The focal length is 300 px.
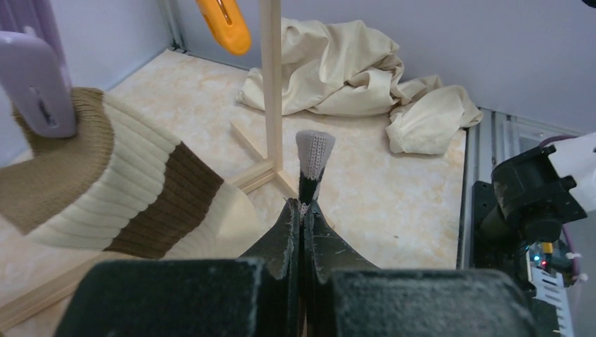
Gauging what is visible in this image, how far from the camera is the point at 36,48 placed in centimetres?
9.1

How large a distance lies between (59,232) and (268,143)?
0.329 meters

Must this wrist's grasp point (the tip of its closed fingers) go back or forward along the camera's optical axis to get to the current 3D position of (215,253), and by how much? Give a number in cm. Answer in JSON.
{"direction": "forward", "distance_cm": 7.3}

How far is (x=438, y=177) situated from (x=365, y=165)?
124 millimetres

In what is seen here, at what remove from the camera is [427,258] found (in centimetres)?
41.7

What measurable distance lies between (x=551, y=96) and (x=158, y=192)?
27.64 inches

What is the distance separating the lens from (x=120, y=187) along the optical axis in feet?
0.463

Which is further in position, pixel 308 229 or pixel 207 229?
pixel 207 229

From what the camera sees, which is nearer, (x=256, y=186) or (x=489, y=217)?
(x=489, y=217)

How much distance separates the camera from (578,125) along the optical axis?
58.9 cm

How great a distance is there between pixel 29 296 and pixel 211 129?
340mm

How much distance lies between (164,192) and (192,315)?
0.499ft

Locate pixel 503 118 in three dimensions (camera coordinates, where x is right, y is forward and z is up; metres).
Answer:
(0.410, 0.614, 0.103)

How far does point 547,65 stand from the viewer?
0.539m

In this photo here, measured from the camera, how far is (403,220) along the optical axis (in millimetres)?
454

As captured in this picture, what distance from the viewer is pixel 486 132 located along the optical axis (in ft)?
1.926

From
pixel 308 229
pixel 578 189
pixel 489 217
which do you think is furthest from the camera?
pixel 489 217

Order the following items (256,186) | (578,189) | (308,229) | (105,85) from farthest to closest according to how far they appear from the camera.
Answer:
(105,85) > (256,186) > (578,189) > (308,229)

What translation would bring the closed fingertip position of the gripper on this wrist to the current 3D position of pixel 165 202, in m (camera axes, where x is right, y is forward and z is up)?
(-0.078, 0.022, 0.000)

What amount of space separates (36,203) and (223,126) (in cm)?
46.2

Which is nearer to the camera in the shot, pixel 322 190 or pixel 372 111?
pixel 322 190

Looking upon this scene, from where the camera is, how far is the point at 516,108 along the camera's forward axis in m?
0.610

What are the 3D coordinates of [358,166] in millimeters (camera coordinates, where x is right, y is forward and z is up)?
(95, 519, 3)

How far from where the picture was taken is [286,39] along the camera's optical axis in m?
0.565

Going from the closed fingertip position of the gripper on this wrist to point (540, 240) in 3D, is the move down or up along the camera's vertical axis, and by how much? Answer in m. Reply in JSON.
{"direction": "down", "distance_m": 0.062}

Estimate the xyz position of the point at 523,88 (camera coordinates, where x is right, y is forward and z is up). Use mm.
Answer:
(426, 579, 155)

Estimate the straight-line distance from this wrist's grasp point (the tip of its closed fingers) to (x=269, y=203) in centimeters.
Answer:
32.0
